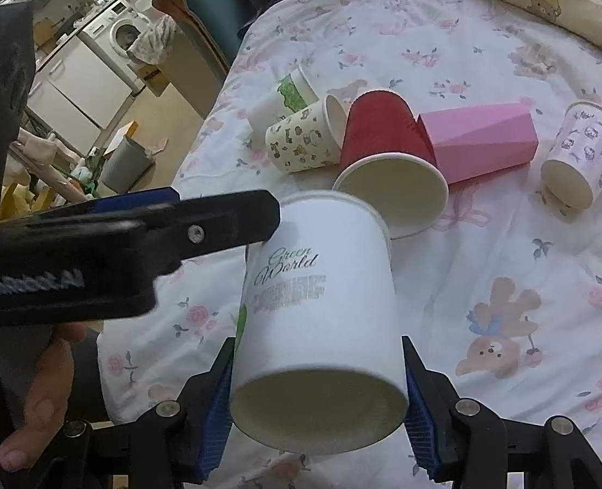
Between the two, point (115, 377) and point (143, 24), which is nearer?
point (115, 377)

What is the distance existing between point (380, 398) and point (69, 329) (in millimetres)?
124

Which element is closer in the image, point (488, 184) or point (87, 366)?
point (488, 184)

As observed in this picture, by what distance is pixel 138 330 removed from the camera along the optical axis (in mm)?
290

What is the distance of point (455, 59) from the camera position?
0.341 metres

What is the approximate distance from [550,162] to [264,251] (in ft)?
0.740

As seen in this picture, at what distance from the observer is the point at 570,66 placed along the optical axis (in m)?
0.250

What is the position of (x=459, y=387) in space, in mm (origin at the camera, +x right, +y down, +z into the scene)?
(100, 90, 180)

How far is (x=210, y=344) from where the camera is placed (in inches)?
10.68

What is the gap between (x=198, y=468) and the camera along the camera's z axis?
6.1 cm

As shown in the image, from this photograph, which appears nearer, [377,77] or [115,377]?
[115,377]

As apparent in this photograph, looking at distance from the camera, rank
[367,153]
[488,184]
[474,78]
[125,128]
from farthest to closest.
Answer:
1. [125,128]
2. [474,78]
3. [488,184]
4. [367,153]

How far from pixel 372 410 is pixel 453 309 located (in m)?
0.152

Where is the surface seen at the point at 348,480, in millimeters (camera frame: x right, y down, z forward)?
(29, 148, 170)

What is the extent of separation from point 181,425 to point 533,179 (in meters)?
0.295

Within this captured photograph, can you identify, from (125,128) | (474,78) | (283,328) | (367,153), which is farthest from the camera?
(125,128)

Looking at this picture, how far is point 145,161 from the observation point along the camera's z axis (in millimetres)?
1478

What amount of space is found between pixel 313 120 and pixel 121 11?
299.0cm

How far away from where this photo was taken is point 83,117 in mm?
1980

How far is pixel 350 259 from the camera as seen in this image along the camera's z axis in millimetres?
106

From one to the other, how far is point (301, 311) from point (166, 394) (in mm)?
237

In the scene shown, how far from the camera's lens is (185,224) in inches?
3.56

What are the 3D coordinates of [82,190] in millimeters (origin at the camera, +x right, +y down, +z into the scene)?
(-1253, -323, 1598)
